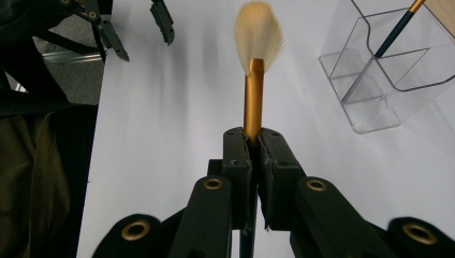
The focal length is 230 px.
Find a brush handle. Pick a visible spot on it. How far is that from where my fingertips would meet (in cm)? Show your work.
Where the fingertips would meet: at (245, 142), depth ≈ 11.2 cm
Brush handle: at (254, 77), depth ≈ 9.4 cm
Forward = object depth - fingertip depth = 9.4 - 11.2 = -1.8 cm
Right of the fingertips ≈ 0.2 cm
Down from the fingertips ≈ -2.7 cm
Straight-line distance = √(forward² + right² + down²) = √((-1.8)² + 0.2² + (-2.7)²) = 3.3 cm
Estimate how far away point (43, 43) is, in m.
1.188
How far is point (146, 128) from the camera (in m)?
0.299
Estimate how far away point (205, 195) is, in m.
0.066
